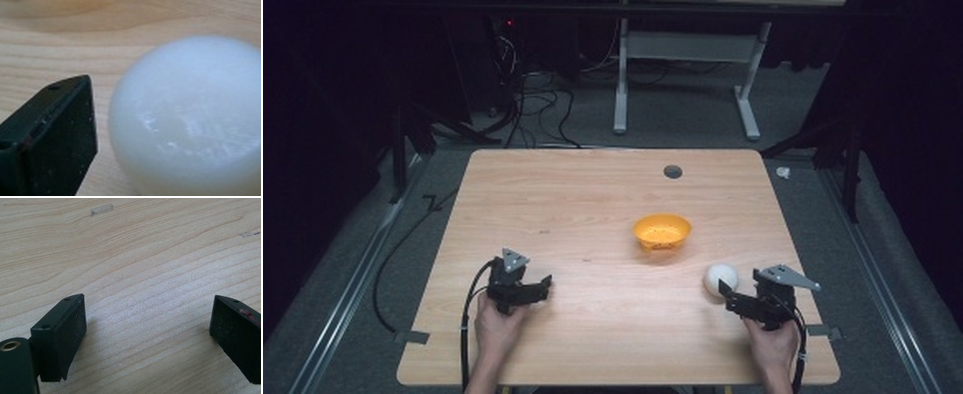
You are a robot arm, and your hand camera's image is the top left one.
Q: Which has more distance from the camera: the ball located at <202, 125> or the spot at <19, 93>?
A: spot at <19, 93>
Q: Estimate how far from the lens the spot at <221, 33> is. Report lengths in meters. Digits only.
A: 0.185
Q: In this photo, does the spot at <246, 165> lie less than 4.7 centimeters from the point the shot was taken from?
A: no
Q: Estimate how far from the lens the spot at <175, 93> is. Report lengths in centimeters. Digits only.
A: 12.2
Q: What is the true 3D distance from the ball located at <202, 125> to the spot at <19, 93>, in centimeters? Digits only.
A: 11.2
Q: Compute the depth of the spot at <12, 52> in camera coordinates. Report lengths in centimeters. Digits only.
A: 21.5
